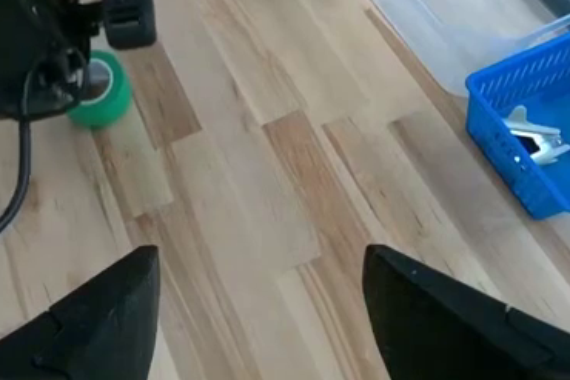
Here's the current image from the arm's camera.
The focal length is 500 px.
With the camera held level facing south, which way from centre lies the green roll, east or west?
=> east
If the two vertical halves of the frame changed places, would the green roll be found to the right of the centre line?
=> yes
